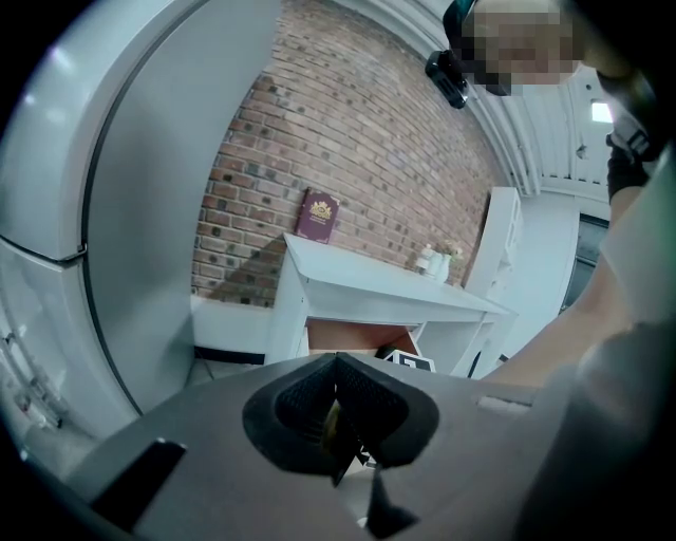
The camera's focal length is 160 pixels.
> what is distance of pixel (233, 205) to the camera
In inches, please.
22.7 inches
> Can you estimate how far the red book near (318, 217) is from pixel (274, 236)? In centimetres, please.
21.6 centimetres
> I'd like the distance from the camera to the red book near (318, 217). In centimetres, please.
68.0 centimetres
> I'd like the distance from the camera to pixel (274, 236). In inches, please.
26.8 inches
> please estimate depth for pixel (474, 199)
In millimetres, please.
1186 millimetres
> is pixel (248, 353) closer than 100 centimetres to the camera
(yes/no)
yes
